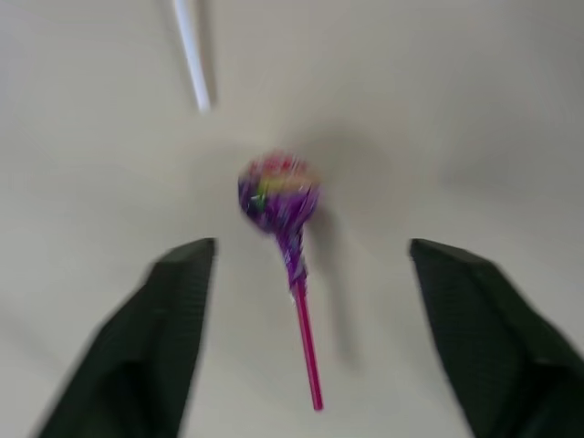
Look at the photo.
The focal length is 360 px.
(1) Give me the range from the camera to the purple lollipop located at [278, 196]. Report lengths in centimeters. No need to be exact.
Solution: 10 centimeters
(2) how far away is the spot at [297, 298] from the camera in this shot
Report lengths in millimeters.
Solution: 114 millimeters
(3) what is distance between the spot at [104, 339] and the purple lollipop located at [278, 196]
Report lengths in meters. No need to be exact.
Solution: 0.05 meters
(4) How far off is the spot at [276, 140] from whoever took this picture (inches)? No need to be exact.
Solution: 5 inches
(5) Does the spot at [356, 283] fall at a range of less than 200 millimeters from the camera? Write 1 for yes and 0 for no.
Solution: 1
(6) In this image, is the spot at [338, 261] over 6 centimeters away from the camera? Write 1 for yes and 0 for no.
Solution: 1
